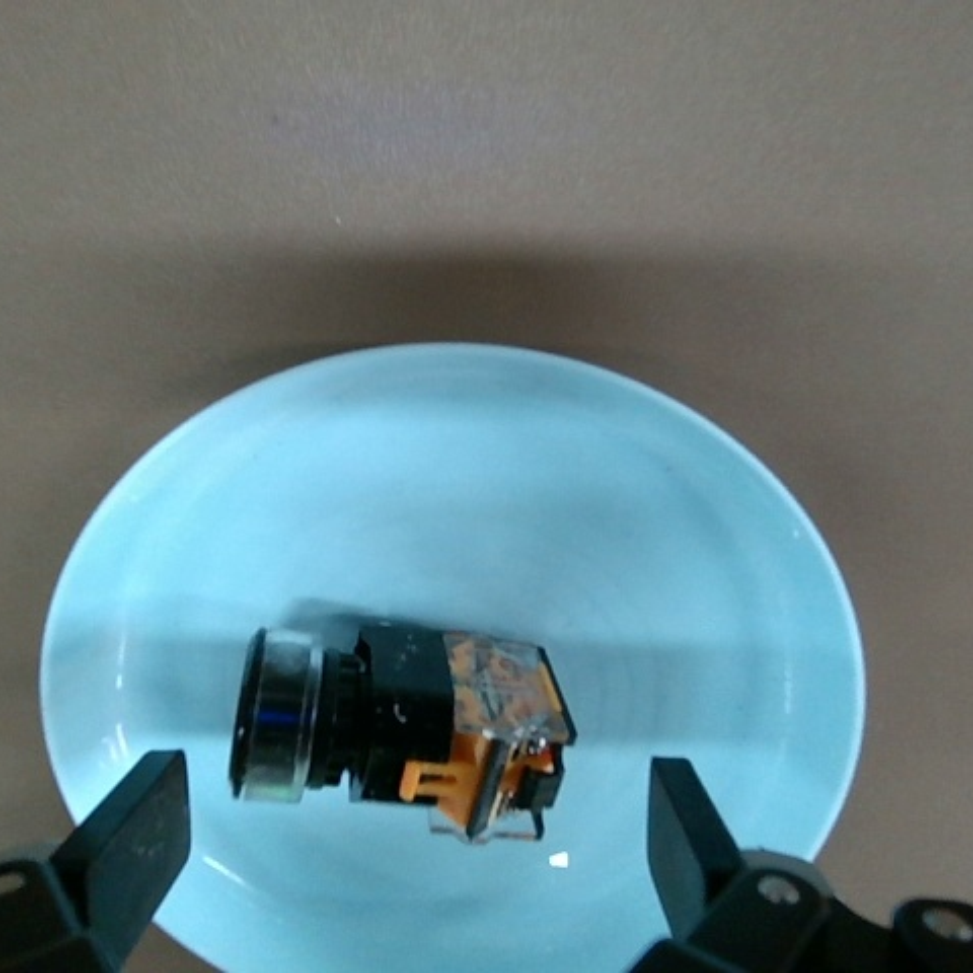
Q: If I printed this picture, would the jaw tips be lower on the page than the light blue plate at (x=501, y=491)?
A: yes
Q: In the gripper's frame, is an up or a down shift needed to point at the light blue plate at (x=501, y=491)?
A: up
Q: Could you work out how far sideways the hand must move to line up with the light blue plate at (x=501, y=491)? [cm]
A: right: 1.6 cm
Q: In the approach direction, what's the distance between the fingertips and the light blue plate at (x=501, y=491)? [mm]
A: around 18 mm
